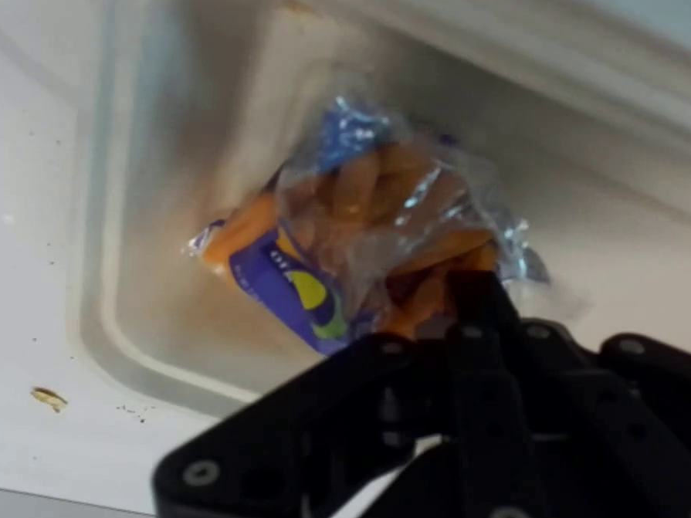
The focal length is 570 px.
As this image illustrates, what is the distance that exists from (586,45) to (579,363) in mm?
77

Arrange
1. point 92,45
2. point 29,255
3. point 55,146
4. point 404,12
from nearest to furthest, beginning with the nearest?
point 404,12 < point 92,45 < point 55,146 < point 29,255

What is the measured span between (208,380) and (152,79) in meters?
0.151

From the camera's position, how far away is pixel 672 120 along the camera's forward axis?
14.4cm

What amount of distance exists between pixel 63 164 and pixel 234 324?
8.7cm

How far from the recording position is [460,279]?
156 mm

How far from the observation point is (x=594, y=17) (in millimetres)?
131

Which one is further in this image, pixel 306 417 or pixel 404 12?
pixel 404 12

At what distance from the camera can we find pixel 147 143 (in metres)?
0.179

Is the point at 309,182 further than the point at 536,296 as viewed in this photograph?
No

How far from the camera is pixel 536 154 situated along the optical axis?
15.8cm

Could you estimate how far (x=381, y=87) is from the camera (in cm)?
15.3

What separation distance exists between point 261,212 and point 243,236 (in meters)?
0.010

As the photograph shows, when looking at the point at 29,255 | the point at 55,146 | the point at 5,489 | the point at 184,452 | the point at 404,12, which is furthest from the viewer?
the point at 5,489

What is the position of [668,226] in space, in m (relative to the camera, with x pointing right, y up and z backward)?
(0.097, 0.010, -0.166)

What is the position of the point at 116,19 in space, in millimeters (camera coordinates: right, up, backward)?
(-61, 64, -153)

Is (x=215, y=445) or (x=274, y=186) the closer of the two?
(x=215, y=445)

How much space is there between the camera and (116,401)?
29.4cm

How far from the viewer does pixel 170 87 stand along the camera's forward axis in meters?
0.164

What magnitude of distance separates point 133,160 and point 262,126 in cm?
4.8

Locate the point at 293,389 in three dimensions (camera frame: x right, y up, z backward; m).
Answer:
(-0.010, -0.024, -0.106)

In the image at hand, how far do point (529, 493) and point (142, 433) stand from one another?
0.937ft

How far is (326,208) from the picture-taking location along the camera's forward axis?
0.157 metres
